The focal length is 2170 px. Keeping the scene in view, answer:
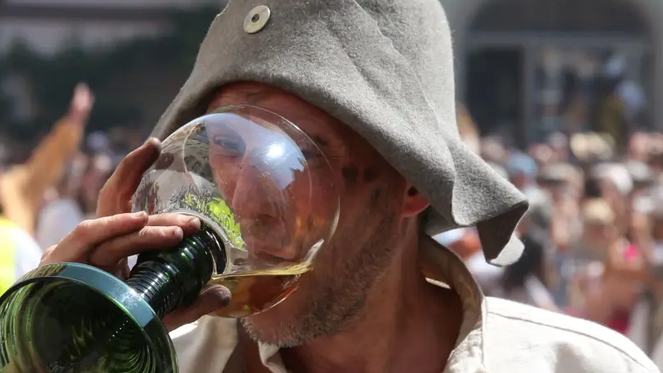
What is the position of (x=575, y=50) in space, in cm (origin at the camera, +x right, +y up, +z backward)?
(303, 169, -2685)

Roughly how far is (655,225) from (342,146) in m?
7.54

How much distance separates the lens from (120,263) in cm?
212

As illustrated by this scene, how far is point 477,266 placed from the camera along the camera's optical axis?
8.83 m

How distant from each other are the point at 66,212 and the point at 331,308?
8.93 meters

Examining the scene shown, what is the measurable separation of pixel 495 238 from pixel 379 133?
0.33 m

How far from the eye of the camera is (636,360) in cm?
267

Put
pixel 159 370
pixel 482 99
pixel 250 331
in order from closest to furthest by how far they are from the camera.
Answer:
pixel 159 370 → pixel 250 331 → pixel 482 99

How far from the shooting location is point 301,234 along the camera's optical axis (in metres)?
2.34

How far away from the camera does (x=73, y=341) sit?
2.17 metres

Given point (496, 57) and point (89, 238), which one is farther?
point (496, 57)

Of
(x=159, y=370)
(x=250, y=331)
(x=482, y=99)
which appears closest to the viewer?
(x=159, y=370)

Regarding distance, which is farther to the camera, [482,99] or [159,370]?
[482,99]

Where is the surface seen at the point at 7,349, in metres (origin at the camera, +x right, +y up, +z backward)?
(-0.32, -0.16, -2.14)

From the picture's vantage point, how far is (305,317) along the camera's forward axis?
97.9 inches

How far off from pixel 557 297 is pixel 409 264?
8525 mm

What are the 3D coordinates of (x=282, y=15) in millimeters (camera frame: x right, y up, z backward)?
(-57, 199, -2527)

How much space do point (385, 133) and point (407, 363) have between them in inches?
14.9

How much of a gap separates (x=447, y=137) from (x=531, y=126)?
2413 cm

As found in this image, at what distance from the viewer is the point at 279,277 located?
2326mm

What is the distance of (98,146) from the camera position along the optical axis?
17.9m

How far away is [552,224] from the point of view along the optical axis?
40.4 feet

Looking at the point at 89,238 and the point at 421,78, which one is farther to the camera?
the point at 421,78
